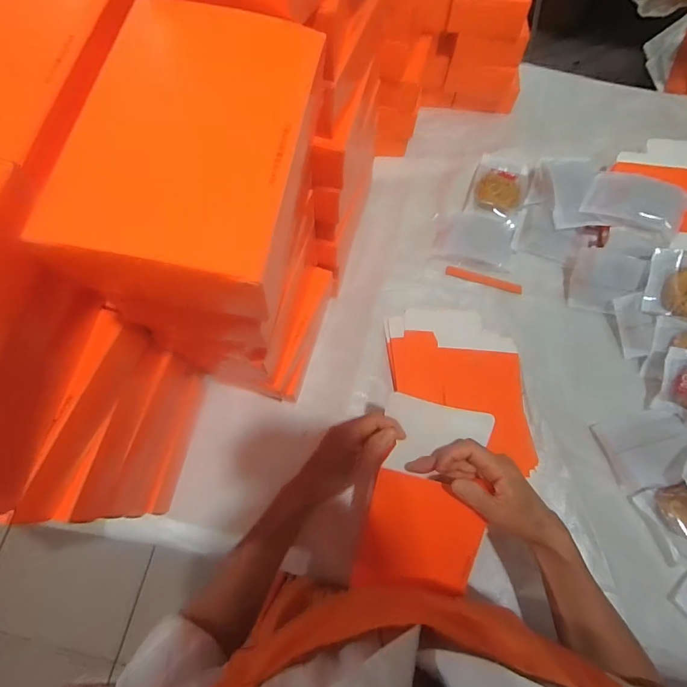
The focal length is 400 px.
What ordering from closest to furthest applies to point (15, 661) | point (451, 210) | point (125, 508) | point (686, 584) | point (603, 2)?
point (125, 508), point (686, 584), point (451, 210), point (15, 661), point (603, 2)

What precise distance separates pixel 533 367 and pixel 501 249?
7.90 inches

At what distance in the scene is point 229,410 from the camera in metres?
0.54

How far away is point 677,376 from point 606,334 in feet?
0.33

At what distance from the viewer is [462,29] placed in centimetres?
64.4

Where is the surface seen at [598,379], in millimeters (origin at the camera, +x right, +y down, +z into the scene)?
(365, 52, 576)

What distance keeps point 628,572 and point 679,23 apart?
44.65 inches

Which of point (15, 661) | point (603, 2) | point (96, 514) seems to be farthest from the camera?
point (603, 2)

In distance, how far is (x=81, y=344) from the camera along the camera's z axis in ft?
1.04

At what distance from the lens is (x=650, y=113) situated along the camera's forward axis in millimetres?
774

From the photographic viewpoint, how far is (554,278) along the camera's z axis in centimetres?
62.8

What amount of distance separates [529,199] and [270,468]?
0.59 metres

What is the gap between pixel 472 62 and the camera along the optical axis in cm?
68.8

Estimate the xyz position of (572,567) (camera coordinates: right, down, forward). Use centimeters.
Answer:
(21.0, 20.5, 37.0)

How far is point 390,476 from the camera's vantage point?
39.3 centimetres

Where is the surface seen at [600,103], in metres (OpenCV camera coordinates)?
(0.498, -0.465, 0.781)

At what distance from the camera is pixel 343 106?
14.24 inches

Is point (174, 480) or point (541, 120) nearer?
point (174, 480)

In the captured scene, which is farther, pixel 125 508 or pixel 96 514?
pixel 125 508

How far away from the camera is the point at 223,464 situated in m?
0.52

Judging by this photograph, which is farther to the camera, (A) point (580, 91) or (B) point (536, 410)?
(A) point (580, 91)

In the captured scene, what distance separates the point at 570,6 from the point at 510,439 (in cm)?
212.7

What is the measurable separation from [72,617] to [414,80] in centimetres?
158.1
